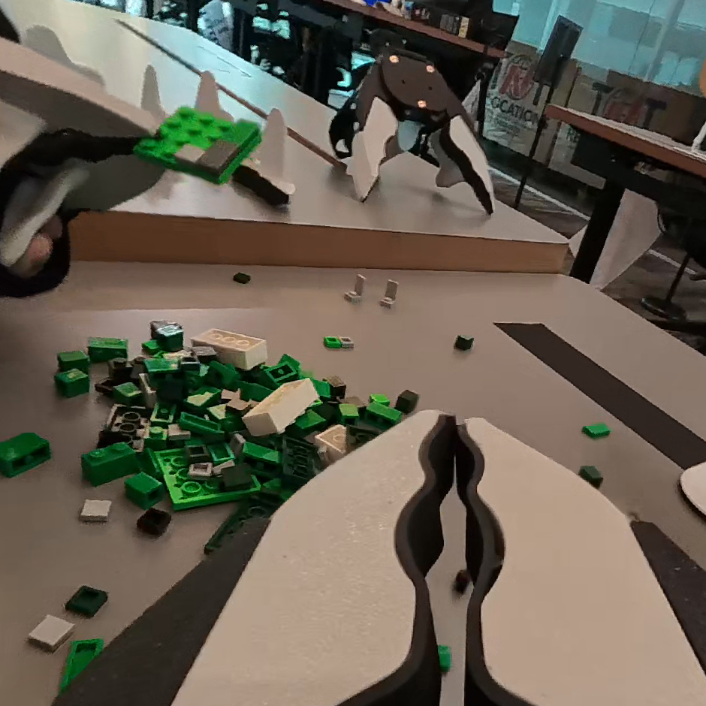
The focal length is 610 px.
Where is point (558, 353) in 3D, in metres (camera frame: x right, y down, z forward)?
(0.153, 0.003, 0.429)

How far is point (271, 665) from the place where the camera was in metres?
0.068

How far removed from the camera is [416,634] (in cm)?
7.0

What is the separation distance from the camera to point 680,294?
3.121 meters

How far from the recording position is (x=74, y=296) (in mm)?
366

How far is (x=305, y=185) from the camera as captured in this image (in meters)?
0.567

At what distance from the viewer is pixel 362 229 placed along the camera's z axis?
1.595ft

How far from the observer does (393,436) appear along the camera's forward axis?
0.114 m

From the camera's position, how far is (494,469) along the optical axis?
0.101m

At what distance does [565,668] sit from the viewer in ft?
0.205
